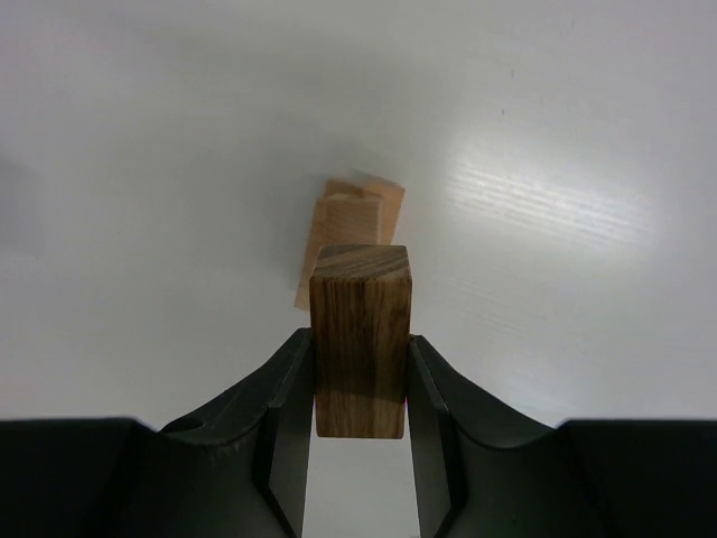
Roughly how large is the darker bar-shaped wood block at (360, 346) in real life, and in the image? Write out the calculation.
Actual span ~ 6.1 cm
Edges: (360, 246), (360, 437)
Span in pixels = 437 - 246 = 191 px
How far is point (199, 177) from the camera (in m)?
0.30
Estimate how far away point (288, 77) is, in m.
0.28
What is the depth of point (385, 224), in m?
0.27
